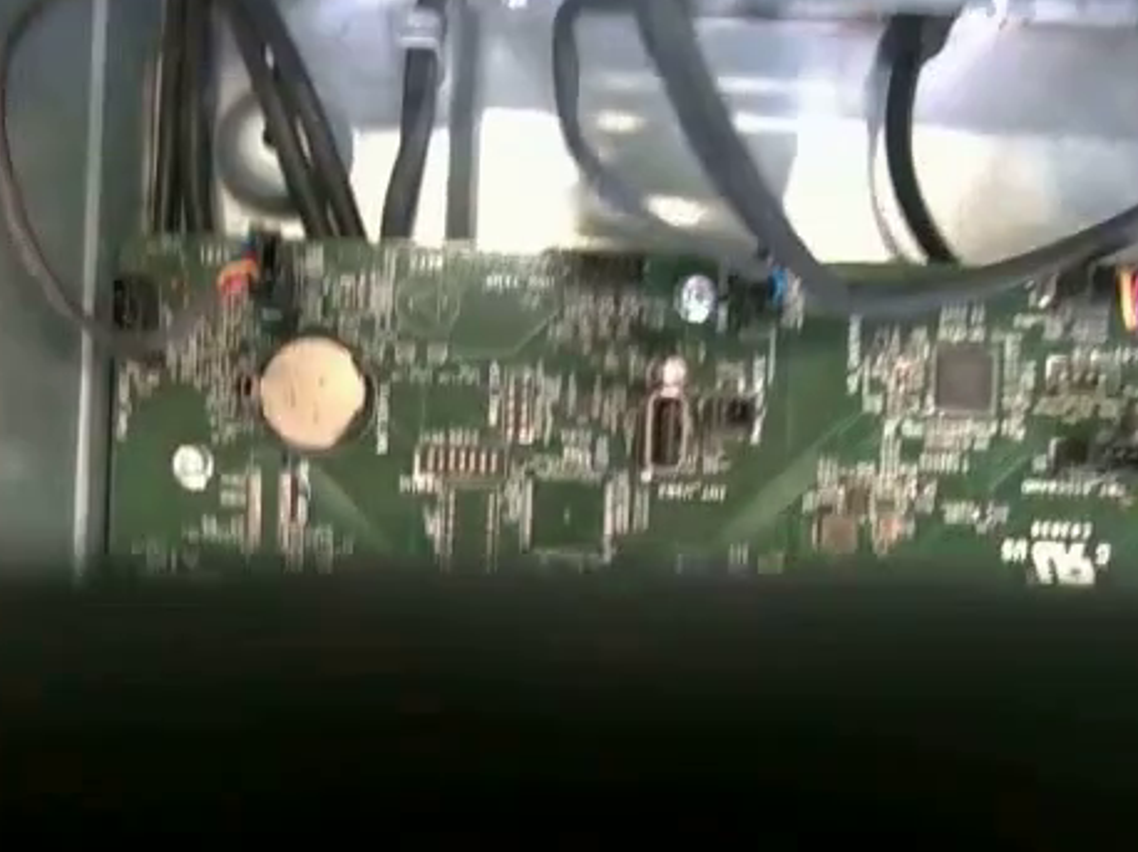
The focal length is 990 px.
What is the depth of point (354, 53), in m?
0.202
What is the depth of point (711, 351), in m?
0.186
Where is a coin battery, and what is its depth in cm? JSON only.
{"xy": [314, 393], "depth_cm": 18.2}
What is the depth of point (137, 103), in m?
0.195
